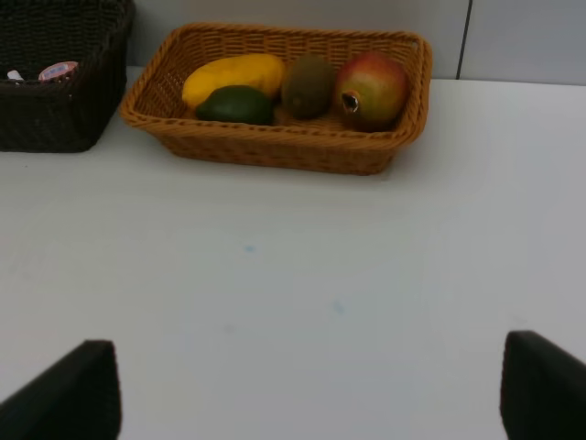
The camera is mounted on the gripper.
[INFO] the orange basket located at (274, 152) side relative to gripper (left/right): Left
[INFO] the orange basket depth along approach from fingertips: 17.1 inches
